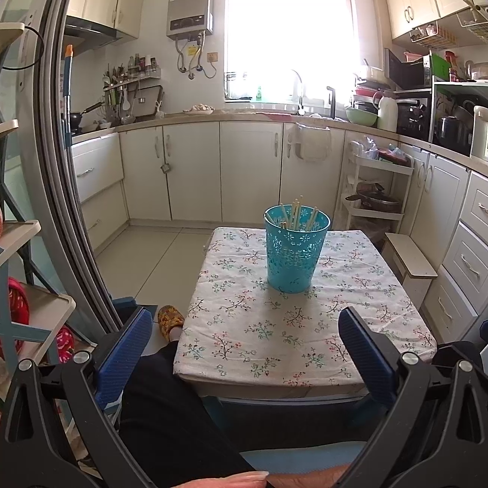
How wide should I open the fingers to get around the teal perforated holder @ (296, 253) (inches)?
Answer:
4.5 inches
I'm curious how long the teal perforated holder @ (296, 253) is. Report lengths in inches.
Answer:
7.6 inches
Could you check which is nearer to the camera, the teal perforated holder @ (296, 253) or the white stool @ (411, 263)?
Answer:
The teal perforated holder
